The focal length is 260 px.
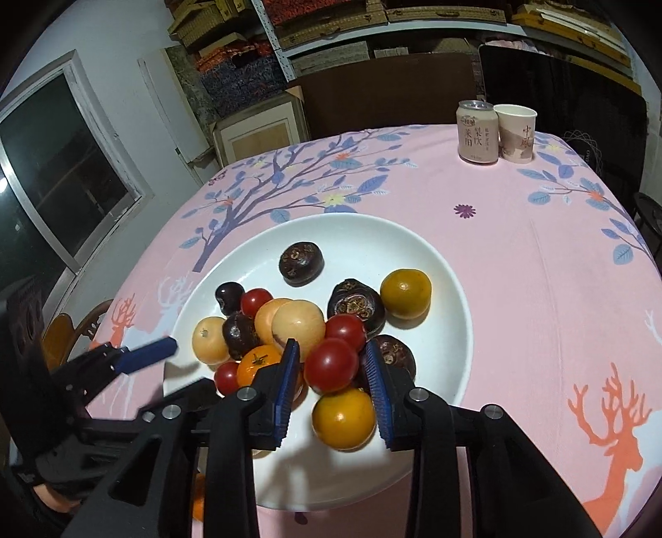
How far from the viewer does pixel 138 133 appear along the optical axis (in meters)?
0.896

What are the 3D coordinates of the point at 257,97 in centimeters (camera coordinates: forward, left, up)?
(115.5, 44.3, 108.3)

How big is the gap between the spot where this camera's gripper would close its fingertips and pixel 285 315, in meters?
0.040

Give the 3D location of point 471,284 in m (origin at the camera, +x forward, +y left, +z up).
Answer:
(0.197, -0.119, -0.001)

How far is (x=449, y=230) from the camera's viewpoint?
24.3 cm

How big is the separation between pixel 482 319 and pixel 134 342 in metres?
0.417

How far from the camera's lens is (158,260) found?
39.1 centimetres

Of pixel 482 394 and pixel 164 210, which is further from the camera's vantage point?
pixel 164 210

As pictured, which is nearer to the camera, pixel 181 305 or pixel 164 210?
pixel 181 305

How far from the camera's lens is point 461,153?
0.321m

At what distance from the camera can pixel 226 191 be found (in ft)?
1.604

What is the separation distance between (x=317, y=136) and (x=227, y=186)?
0.864 m

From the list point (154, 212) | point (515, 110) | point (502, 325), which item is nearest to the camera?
point (502, 325)

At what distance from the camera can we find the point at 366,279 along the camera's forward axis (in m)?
0.225

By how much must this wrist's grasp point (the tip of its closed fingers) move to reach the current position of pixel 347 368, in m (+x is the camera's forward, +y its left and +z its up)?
(0.001, -0.006, -0.009)

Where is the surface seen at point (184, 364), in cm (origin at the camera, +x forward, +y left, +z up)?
(20.2, 14.0, -7.7)

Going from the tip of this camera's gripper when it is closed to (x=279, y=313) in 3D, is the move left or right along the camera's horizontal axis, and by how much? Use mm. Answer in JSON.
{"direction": "left", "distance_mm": 35}

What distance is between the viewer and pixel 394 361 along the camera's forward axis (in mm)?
150

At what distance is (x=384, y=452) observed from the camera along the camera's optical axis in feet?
0.415

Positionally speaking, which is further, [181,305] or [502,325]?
[181,305]

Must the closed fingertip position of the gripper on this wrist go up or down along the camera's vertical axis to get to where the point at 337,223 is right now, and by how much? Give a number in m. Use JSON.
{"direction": "up", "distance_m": 0.095}

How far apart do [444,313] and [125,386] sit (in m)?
0.376

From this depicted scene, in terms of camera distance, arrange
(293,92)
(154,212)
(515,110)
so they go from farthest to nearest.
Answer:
(154,212) → (293,92) → (515,110)

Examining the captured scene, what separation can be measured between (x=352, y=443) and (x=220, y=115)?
72.30 inches

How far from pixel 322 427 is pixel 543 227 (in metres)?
0.284

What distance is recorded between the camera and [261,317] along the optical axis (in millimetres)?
191

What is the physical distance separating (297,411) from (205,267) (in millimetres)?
251
